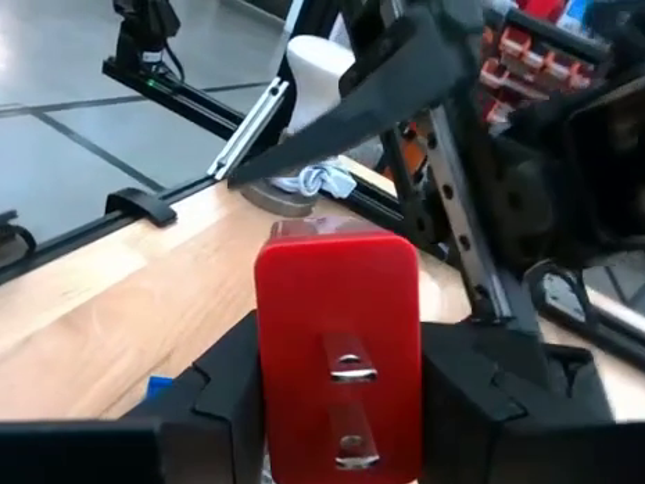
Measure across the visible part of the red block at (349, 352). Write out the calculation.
True span ≈ 2.7 cm
Edge pixels: (262, 356), (420, 349)
Span in pixels = √((420 - 262)² + (356 - 349)²) = 158 px
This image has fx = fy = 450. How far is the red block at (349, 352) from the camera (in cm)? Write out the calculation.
Distance = focal length · true span / span in pixels = 450 · 2.7 / 158 = 7.7 cm
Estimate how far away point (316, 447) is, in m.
0.081
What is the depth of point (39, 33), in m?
3.263
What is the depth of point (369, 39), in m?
0.187
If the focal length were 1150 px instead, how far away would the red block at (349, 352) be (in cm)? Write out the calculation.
Distance = focal length · true span / span in pixels = 1150 · 2.7 / 158 = 19.7 cm
